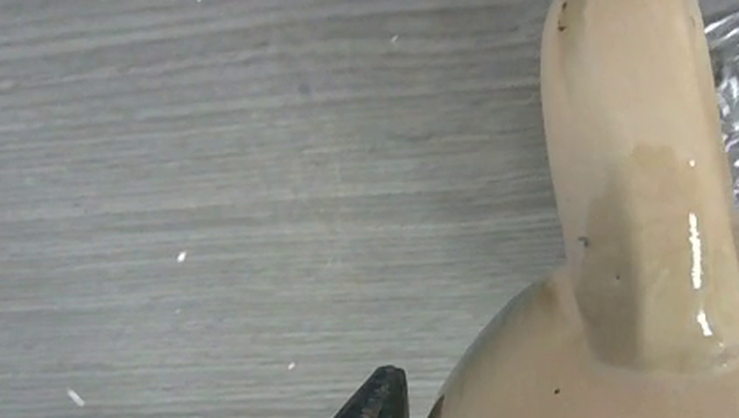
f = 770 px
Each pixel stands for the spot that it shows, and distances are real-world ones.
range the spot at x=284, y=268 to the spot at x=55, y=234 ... 68 millimetres.
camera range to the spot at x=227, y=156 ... 214 millimetres.
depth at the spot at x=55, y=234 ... 234 millimetres.
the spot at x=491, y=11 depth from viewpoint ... 186 millimetres.
